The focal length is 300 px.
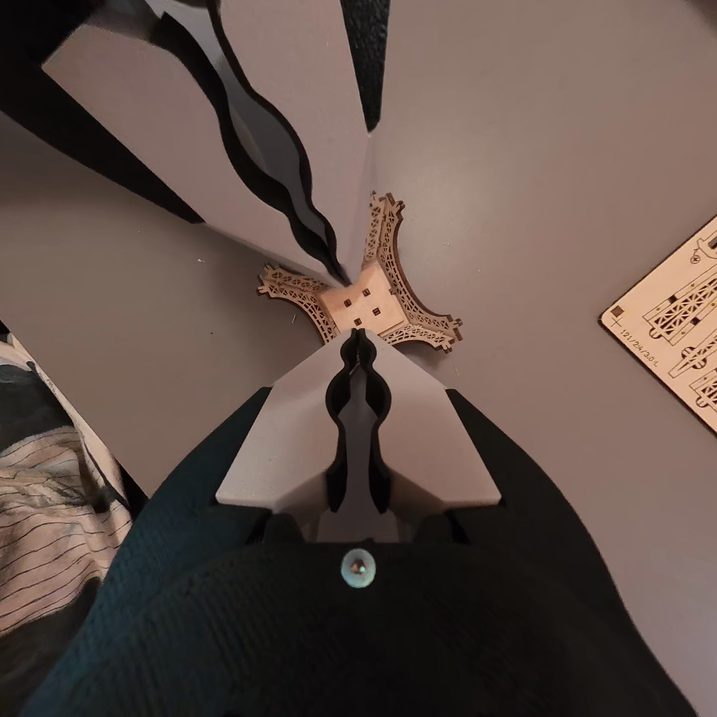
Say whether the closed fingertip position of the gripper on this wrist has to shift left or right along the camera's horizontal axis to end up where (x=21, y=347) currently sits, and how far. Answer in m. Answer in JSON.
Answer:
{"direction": "left", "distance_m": 0.307}

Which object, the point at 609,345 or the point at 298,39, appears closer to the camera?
the point at 298,39

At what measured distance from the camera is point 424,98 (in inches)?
5.85

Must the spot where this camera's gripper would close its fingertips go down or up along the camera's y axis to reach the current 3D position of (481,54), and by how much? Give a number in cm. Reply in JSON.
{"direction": "up", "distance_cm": 13.0}

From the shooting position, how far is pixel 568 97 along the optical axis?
0.139 meters

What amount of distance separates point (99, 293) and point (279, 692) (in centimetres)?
22.8

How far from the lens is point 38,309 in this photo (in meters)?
0.195

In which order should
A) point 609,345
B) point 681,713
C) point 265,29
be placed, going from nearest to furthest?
point 681,713 < point 265,29 < point 609,345

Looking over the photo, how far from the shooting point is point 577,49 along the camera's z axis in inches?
5.39

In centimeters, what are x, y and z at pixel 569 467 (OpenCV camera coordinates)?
(10.9, 5.7, 15.6)

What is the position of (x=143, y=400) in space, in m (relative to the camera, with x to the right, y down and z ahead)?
(-0.136, 0.027, 0.191)

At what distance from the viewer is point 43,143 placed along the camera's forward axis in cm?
18.2

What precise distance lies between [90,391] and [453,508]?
0.235 metres

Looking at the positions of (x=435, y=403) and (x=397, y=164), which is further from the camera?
(x=397, y=164)

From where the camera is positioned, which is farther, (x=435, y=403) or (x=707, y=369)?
(x=707, y=369)

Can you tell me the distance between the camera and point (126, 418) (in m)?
0.194

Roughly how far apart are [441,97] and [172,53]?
0.133 meters

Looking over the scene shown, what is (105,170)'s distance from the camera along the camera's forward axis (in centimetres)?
7.8

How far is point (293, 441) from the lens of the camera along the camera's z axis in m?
0.077

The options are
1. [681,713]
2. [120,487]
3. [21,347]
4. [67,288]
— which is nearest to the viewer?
[681,713]

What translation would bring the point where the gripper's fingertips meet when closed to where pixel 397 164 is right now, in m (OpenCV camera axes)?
(0.020, -0.085, 0.001)

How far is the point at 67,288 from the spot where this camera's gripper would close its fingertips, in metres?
0.190

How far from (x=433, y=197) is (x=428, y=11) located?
8.5cm

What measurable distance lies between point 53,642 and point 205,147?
34.4 cm

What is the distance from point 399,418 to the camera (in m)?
0.084

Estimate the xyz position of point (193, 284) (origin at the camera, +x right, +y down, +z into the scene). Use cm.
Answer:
(-9.7, -4.4, 17.8)

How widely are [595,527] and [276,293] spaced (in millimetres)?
203
